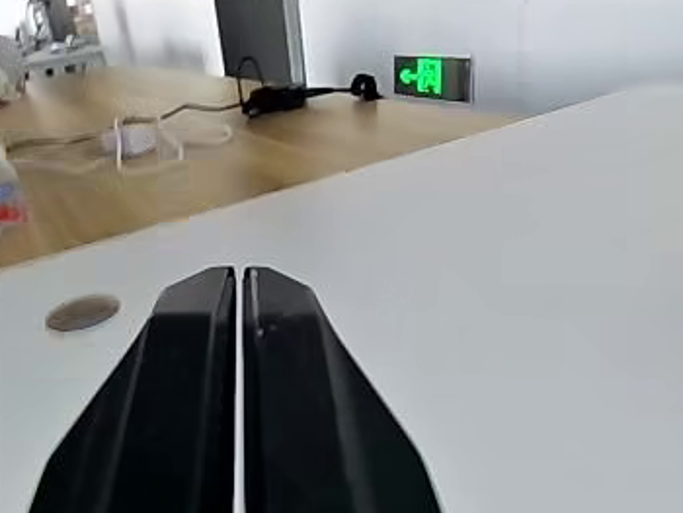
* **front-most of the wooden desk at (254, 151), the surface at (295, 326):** the surface at (295, 326)
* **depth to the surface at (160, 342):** 68 mm
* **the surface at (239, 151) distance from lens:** 720 mm
